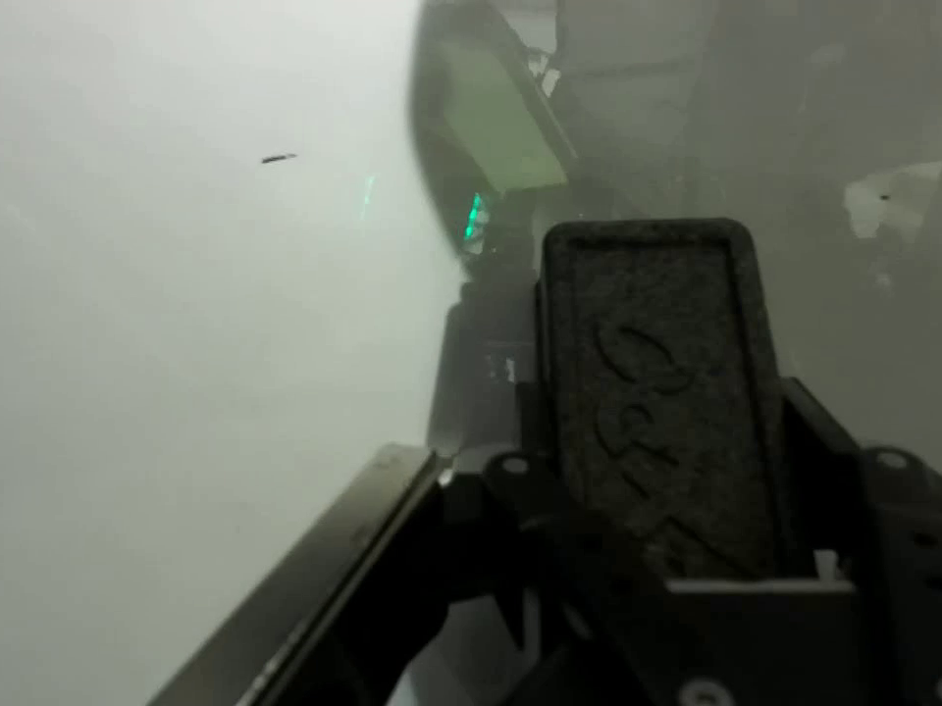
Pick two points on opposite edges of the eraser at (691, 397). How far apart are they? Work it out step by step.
True size ≈ 5.1 cm
Edges: (545, 424), (781, 381)
Size in the image = √((781 − 545)² + (424 − 381)²) = 240 px
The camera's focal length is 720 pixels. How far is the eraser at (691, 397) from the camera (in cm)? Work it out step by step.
Depth = focal length × true size ÷ size in the image = 720 × 5.1 ÷ 240 = 15.3 cm
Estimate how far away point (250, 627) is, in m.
0.086
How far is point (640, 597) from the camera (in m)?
0.084
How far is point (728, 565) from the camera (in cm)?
13.8
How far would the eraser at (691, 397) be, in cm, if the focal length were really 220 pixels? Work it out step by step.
Depth = focal length × true size ÷ size in the image = 220 × 5.1 ÷ 240 = 4.7 cm
